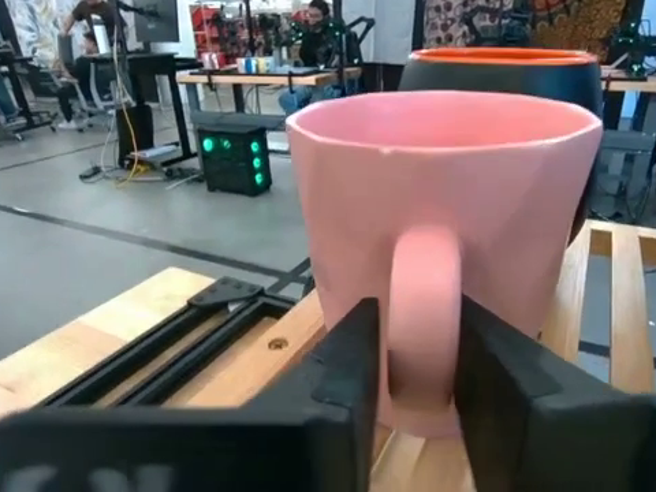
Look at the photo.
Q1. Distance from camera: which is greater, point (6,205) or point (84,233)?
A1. Point (6,205).

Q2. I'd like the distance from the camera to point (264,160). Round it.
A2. Roughly 336 cm.

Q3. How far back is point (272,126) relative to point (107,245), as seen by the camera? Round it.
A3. Roughly 62 cm.

